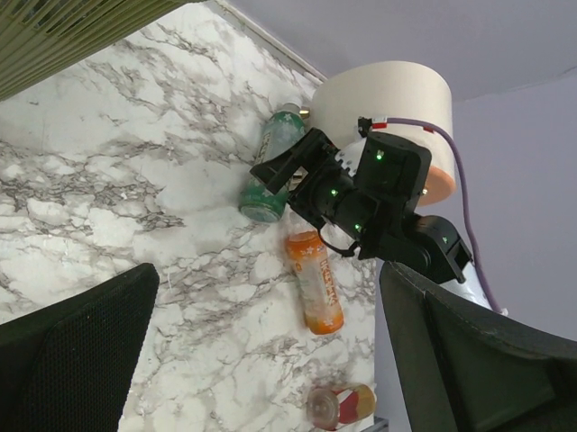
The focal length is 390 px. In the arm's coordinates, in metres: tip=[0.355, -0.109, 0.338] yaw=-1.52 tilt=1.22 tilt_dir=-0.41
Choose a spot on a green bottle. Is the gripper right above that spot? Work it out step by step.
Green bottle: pixel (262, 206)
Where the gripper would land: (0, 270)
Error right in the image ≈ 0.295 m
Error up in the image ≈ 0.091 m
Image right, in the arm's axes = (cos(yaw), sin(yaw)) = (cos(-1.52), sin(-1.52)) = (0.051, -0.999)
Image up, in the arm's axes = (-sin(yaw), cos(yaw)) = (0.999, 0.051)
Move = error right × image right + error up × image up = 0.295 × (0.051, -0.999) + 0.091 × (0.999, 0.051) = (0.106, -0.290) m
Target = tip + move = (0.355, -0.109) + (0.106, -0.290) = (0.461, -0.399) m
Distance to move = √(0.106² + (-0.290)²) = 0.309 m
Lined up (within 0.02 m)? 0.309 ≥ 0.02, so no
